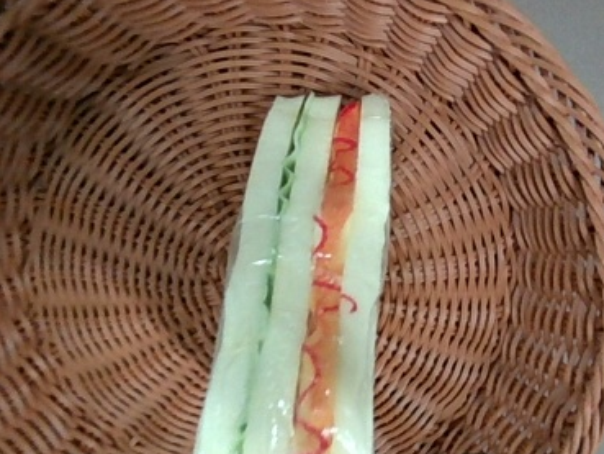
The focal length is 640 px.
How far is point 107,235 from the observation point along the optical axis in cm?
28.4

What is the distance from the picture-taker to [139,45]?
0.26 m

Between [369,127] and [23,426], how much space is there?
186mm

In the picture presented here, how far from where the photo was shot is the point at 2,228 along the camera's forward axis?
0.27m

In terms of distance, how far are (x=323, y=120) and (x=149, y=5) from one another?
7.6cm

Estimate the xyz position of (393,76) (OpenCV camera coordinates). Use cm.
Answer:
(3.8, -6.2, 25.7)

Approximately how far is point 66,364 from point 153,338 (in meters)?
0.04

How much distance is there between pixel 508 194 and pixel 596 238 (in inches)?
1.65

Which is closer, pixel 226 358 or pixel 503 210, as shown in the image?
pixel 226 358

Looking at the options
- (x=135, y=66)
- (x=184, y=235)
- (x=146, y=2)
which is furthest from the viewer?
(x=184, y=235)

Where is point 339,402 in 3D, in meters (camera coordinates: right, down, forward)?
(0.013, 0.058, 0.211)

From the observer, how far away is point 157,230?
0.932 feet

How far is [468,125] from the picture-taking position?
0.841 ft

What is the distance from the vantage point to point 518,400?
0.27 m

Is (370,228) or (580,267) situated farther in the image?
(580,267)

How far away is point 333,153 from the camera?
0.773 ft

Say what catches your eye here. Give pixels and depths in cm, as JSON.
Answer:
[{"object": "sandwich", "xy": [298, 322], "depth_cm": 21.6}]

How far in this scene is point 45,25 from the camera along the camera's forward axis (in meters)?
0.23
